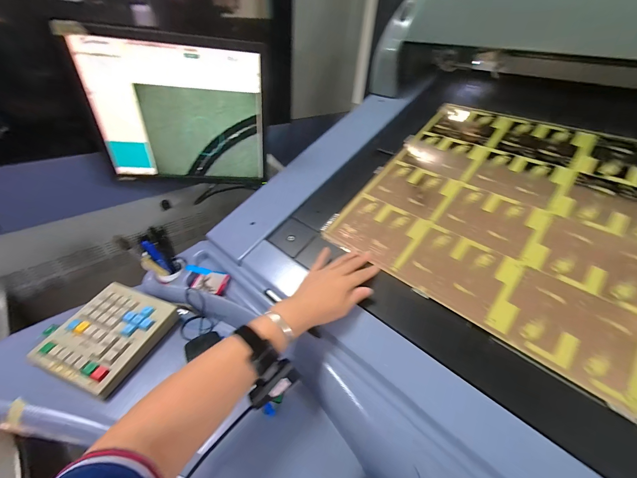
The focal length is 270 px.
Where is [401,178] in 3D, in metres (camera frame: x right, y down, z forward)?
(0.176, -0.128, 0.579)

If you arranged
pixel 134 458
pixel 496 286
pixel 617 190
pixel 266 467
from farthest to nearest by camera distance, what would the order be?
1. pixel 617 190
2. pixel 496 286
3. pixel 266 467
4. pixel 134 458

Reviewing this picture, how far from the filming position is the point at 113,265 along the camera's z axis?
0.864 metres

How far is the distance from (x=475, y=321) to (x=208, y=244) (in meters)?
0.508

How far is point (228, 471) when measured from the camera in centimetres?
35.4

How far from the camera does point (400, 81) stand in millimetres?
735

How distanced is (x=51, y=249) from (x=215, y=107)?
0.603m

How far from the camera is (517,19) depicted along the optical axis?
882 mm

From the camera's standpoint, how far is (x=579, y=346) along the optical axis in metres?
0.348

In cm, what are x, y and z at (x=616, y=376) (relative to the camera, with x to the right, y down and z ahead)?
(35.6, 16.3, 32.5)

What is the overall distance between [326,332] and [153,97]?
568 mm

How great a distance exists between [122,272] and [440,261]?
37.29 inches

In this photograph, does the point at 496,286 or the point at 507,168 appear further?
the point at 507,168

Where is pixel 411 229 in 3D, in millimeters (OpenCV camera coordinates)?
(171, -17, 498)

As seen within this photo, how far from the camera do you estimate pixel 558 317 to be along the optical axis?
0.369m

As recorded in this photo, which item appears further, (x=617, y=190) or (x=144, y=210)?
(x=144, y=210)

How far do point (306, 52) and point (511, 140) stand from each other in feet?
2.338

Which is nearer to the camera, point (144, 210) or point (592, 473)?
point (592, 473)

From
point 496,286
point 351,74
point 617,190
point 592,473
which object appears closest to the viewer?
point 592,473

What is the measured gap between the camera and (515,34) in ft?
2.971

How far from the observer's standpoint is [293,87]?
971 millimetres

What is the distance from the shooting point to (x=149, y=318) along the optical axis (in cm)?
47.3

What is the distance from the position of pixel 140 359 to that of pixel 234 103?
20.68 inches
